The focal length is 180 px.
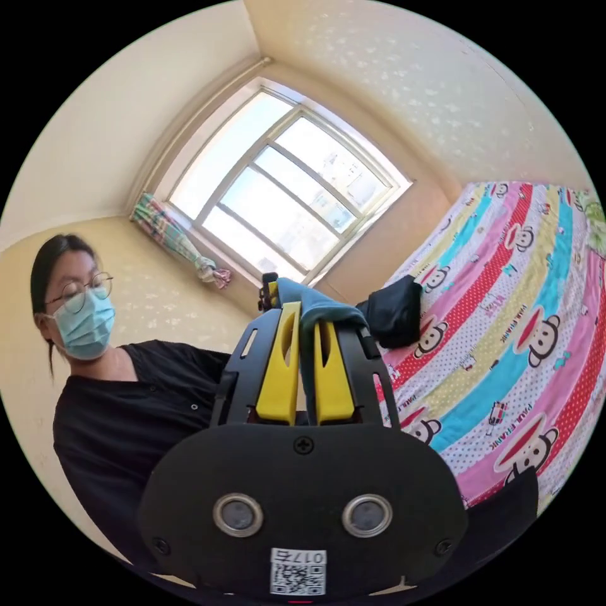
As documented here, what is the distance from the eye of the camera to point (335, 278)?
4.999ft

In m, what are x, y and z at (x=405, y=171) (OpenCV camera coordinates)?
(0.874, -1.208, 1.100)

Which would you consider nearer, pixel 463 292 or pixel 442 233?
pixel 463 292

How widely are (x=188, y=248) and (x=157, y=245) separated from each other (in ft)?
1.473

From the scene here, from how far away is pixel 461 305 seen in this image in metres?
0.560

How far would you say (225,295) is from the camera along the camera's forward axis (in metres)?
1.615

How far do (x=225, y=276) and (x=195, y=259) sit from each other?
1.046 feet

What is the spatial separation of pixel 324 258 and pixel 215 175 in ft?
4.658

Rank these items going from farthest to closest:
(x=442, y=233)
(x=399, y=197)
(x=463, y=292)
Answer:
(x=399, y=197) > (x=442, y=233) > (x=463, y=292)

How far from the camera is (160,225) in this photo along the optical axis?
46.52 inches

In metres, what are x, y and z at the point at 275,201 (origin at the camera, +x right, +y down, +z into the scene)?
(-0.273, -1.018, 1.447)

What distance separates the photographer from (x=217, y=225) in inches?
60.49

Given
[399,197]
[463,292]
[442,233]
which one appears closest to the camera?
[463,292]

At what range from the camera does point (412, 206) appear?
121.8 cm

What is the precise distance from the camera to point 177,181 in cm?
130.5

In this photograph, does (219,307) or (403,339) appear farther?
(219,307)

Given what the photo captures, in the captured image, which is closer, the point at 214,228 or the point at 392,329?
the point at 392,329

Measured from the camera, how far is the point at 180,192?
4.547 ft

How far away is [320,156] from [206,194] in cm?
118.5

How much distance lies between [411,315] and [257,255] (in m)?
1.445

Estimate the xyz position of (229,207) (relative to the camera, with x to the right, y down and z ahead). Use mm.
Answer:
(-740, -1011, 1469)

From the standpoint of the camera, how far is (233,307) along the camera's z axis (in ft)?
5.272

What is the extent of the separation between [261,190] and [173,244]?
0.958 metres
